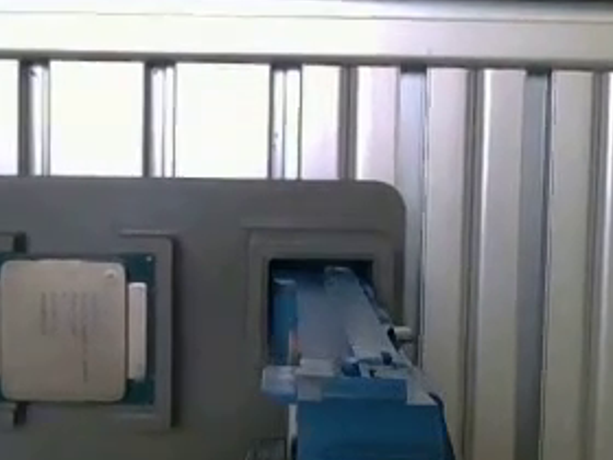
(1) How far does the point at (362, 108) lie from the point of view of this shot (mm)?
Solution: About 275 millimetres.
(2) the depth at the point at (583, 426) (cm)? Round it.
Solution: About 28 centimetres.
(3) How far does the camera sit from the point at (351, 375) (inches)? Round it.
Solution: About 6 inches.
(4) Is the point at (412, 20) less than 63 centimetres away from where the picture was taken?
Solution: Yes.
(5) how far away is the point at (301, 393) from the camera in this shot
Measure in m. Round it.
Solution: About 0.14 metres.
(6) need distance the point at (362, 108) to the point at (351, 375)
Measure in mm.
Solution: About 147 millimetres.
